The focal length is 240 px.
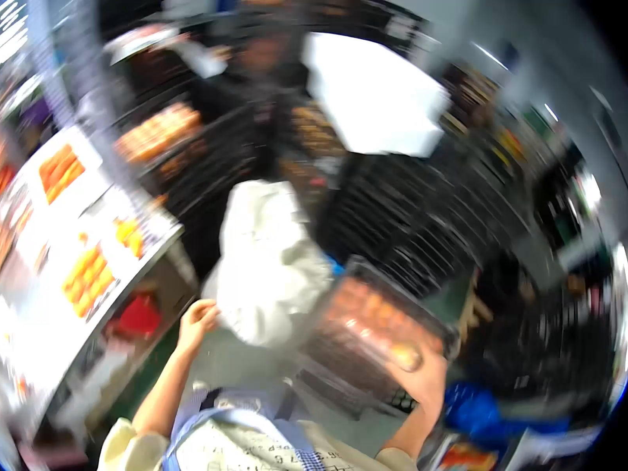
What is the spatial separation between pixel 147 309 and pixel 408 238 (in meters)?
1.189

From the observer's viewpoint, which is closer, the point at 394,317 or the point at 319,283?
the point at 394,317

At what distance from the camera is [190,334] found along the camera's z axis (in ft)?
1.295

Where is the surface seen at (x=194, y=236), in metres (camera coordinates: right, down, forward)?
(-0.510, 0.004, 0.946)

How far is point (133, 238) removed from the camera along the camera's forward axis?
1.779 ft

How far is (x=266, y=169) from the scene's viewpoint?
3.494 ft

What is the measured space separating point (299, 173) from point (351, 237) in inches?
17.49

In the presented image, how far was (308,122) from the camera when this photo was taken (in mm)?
872

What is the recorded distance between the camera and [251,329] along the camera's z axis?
31.92 inches

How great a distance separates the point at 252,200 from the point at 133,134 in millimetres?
488

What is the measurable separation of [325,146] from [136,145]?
0.683 meters

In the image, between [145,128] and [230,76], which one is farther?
[230,76]

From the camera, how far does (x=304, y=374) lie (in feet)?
2.485

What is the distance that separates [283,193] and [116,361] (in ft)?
3.470

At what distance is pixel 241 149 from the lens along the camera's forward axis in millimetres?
891

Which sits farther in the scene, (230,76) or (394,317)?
(230,76)

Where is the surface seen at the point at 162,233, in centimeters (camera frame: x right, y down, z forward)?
(-42.4, -0.4, 58.7)

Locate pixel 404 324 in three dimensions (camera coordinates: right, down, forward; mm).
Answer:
(284, 272, 675)

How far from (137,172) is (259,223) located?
44.1cm

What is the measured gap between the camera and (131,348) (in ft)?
2.574

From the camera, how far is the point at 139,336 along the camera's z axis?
80.6 centimetres
